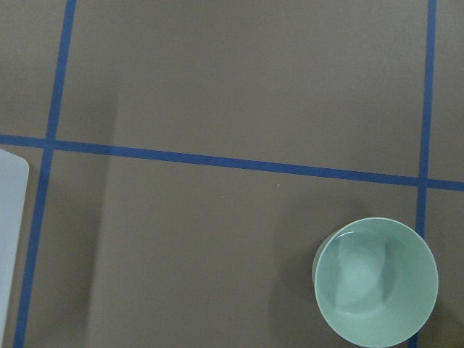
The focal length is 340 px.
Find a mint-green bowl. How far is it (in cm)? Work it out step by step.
Location: (375, 273)
Edge pixels: (315, 294), (437, 270)
Apparent span = sqrt((437 - 315)**2 + (294 - 270)**2) = 124 px
True span ~ 11.4 cm
Distance = focal length * true span / apparent span = 340 * 11.4 / 124 = 31.3 cm
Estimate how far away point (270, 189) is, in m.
0.348
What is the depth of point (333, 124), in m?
0.357
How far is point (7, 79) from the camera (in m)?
0.332
